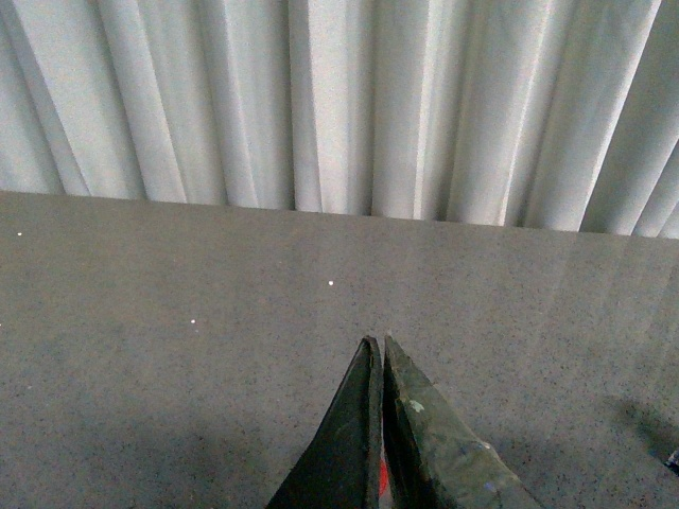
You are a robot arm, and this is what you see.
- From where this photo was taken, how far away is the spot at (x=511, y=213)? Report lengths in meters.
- about 0.720 meters
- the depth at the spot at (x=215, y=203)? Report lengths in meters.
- about 0.769 meters
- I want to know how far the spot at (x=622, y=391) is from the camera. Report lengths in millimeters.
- about 393 millimeters
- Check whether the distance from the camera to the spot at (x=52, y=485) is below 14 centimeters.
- nope
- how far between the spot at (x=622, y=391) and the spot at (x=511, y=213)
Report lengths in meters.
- about 0.386 meters
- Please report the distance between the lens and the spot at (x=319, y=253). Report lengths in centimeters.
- about 61.8 centimeters
